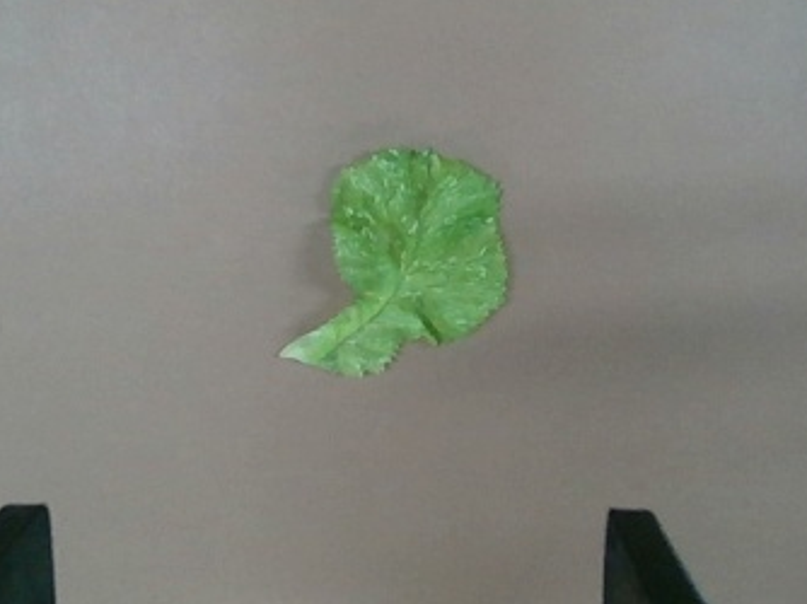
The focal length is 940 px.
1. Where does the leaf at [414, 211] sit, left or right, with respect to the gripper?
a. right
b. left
a. right
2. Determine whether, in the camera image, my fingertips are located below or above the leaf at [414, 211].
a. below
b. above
a. below
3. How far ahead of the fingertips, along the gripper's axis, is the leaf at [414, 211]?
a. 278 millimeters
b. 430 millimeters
b. 430 millimeters
